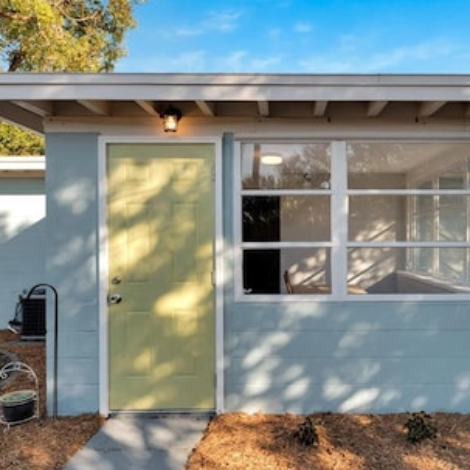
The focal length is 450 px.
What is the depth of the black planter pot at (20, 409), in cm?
362.9
